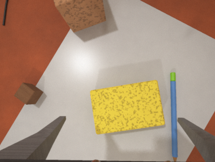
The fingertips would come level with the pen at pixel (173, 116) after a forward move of 7.9 centimetres.
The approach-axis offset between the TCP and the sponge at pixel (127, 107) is 6.3 centimetres.
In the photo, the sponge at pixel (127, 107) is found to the right of the gripper.
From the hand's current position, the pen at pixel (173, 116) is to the right.
